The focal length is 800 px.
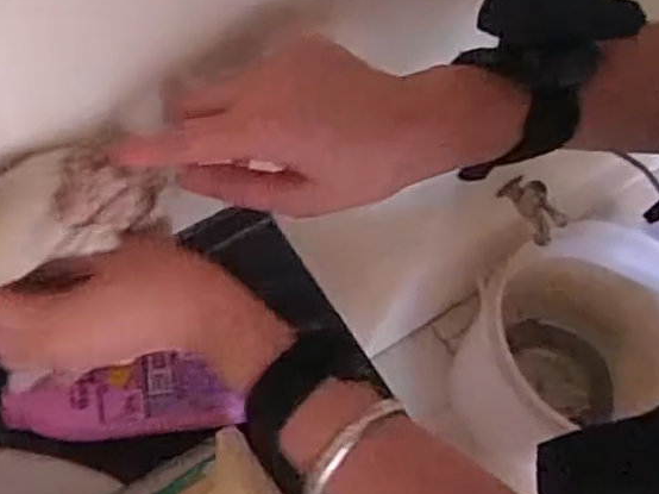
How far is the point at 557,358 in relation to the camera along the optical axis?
51.08 inches

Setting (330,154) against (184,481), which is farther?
(184,481)

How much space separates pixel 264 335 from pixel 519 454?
1025mm

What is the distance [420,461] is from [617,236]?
88.9 cm

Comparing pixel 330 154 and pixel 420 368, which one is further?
pixel 420 368

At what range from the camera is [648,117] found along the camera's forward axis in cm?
40.6

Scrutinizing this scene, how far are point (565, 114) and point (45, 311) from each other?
25.5cm

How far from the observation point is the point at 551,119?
370 mm

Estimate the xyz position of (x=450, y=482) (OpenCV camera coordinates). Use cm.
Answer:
(5.2, 10.3, 36.3)

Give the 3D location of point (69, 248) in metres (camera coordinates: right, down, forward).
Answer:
(-0.120, 0.000, 0.361)

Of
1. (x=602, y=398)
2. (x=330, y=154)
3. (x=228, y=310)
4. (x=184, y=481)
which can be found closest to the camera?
(x=330, y=154)

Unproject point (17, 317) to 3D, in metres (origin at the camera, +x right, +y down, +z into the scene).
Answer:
(-0.144, 0.032, 0.361)

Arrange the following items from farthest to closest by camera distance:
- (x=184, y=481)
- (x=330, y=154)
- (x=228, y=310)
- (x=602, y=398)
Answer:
(x=602, y=398) > (x=184, y=481) > (x=228, y=310) > (x=330, y=154)

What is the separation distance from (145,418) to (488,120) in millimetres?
283

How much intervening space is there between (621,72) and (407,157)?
126 mm

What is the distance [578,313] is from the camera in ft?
4.362

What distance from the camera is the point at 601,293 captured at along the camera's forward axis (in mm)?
1343

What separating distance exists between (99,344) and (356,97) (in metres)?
0.166

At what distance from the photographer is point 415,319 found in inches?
56.07

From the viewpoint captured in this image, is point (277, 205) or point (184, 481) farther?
point (184, 481)

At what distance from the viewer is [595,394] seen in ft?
4.295

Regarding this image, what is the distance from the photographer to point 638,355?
132.8cm

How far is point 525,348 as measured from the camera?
129.0 centimetres
